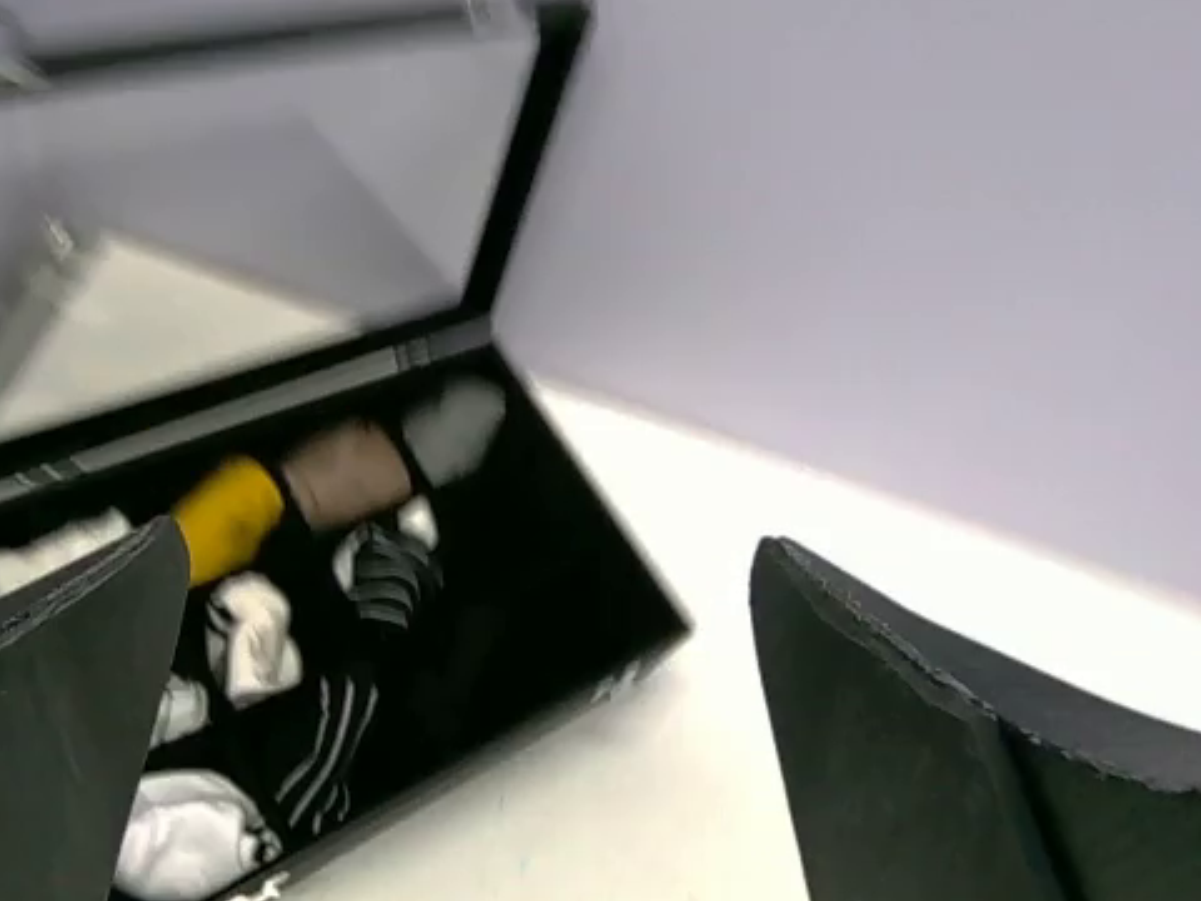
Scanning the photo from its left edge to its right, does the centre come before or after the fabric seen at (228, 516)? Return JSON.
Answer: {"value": "after"}
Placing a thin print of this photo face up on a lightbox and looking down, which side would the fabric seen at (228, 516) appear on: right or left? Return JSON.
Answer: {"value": "left"}
